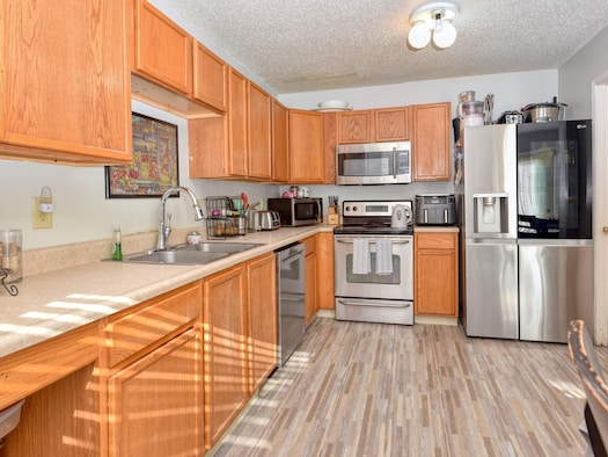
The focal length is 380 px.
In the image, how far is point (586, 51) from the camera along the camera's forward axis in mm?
3034

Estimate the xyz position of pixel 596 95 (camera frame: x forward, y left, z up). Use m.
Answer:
(2.84, -2.21, 1.00)

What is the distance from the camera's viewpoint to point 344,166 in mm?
3888

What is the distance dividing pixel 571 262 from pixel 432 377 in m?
1.50

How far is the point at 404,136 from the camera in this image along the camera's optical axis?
3.76 metres

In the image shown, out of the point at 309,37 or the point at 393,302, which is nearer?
the point at 309,37

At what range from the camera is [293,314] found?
275cm

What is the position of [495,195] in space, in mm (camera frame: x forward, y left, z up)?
(2967, -1505, 260)

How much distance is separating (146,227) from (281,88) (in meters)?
2.62

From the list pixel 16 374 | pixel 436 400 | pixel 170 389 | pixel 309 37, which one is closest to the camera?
pixel 16 374

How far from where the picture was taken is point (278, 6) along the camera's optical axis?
2.39 meters

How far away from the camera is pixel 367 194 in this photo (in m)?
4.19

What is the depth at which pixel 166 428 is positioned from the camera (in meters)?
1.29

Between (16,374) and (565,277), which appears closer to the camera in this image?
(16,374)

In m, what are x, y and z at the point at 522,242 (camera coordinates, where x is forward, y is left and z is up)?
(2.97, -1.73, -0.11)

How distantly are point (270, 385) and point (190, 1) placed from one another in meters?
2.40

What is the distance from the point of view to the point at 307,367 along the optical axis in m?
2.58

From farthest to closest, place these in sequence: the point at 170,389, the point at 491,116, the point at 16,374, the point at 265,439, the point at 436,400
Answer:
the point at 491,116, the point at 436,400, the point at 265,439, the point at 170,389, the point at 16,374

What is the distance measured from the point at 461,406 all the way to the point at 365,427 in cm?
58

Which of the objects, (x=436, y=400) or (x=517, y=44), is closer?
(x=436, y=400)

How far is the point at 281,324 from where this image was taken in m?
2.49

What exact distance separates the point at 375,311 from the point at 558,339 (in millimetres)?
1443

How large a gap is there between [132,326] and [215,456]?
89 centimetres
